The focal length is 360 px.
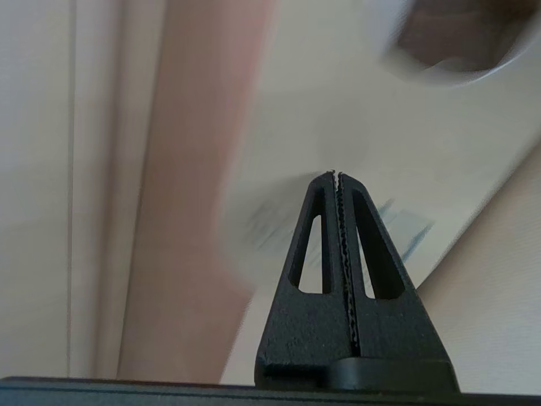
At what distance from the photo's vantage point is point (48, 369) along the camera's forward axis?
66.6 cm

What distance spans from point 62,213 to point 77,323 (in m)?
0.24

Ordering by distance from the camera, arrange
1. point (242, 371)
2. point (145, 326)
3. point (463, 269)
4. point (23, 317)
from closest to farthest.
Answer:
1. point (463, 269)
2. point (242, 371)
3. point (23, 317)
4. point (145, 326)

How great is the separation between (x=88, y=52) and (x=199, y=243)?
0.26 meters

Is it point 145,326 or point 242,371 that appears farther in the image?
point 145,326

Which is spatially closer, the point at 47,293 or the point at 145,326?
the point at 47,293

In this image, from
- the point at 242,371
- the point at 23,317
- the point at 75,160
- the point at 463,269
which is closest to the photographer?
the point at 463,269

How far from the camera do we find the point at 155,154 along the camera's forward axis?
1.883 feet

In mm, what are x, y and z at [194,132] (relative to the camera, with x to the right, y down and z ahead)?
(-97, -90, 476)

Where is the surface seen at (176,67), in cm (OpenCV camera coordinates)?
(-12.4, -17.8, 49.1)

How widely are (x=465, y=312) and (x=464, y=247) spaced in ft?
0.11

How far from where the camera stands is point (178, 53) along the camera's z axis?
18.88 inches

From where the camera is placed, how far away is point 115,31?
435 mm

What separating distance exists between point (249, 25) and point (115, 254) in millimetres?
460

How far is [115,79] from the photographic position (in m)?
0.47

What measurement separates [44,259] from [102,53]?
0.982ft

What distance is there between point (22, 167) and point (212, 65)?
253 millimetres

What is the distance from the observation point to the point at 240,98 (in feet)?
1.29

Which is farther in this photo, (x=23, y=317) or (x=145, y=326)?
(x=145, y=326)

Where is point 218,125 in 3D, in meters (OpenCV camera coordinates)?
(-0.061, -0.091, 0.433)

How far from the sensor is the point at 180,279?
56.7 cm

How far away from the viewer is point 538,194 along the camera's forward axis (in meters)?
0.14

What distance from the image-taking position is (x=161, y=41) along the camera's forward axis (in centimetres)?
51.3
